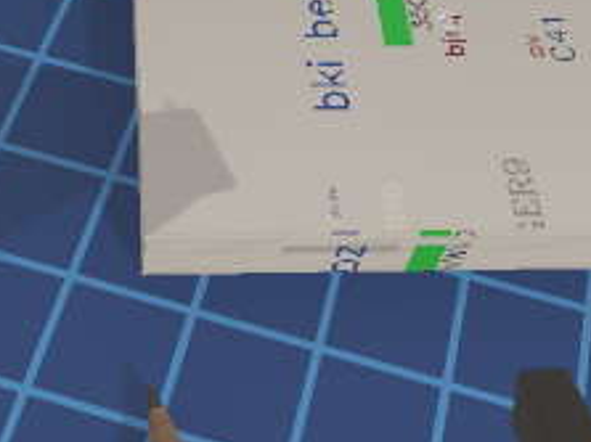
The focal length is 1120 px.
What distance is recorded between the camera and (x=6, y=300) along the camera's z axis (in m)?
0.237

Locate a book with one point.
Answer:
[531, 54]

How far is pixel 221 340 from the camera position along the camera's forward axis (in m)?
0.239

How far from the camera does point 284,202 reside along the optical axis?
0.241 m

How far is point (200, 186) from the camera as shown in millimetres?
240

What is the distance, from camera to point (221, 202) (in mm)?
239

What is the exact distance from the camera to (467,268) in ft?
0.845

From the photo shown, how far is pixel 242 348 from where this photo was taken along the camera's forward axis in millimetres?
239
